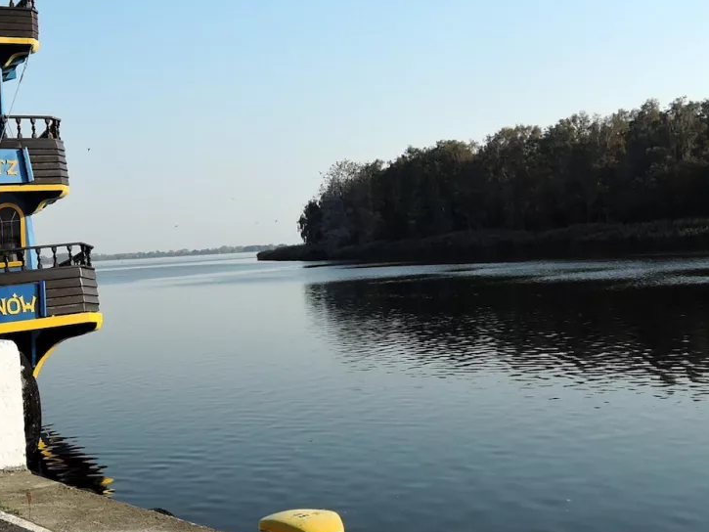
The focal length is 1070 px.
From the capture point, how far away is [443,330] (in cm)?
3353

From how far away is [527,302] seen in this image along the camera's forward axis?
41713 mm

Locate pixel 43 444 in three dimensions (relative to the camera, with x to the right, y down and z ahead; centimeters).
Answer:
(-534, 307, 1792)

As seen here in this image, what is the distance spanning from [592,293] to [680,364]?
69.0ft

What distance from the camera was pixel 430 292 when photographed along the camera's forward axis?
53292 mm

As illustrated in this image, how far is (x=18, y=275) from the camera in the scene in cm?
1622

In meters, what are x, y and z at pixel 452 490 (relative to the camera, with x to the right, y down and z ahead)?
(1.16, 2.72, 13.18)

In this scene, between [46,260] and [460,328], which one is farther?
[460,328]

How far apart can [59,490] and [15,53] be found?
1140 centimetres

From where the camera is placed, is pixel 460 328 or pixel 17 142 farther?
pixel 460 328

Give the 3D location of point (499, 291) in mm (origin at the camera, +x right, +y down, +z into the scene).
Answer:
(6470, 1166, 49339)

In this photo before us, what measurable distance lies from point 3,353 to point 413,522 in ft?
16.5

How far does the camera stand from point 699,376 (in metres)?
21.4

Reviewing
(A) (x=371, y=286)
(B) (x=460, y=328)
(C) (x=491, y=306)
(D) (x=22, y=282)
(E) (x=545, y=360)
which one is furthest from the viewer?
(A) (x=371, y=286)

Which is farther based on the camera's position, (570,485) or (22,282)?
(22,282)

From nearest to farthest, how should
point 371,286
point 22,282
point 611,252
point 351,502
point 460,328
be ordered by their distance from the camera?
point 351,502 → point 22,282 → point 460,328 → point 371,286 → point 611,252

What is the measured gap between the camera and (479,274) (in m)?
67.9

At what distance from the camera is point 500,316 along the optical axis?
36.8 metres

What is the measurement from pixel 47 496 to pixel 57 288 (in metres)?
8.71

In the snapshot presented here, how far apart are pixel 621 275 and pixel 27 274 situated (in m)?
42.7

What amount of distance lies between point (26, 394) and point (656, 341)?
17.1 m

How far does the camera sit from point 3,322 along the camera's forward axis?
633 inches

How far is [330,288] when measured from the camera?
220 ft
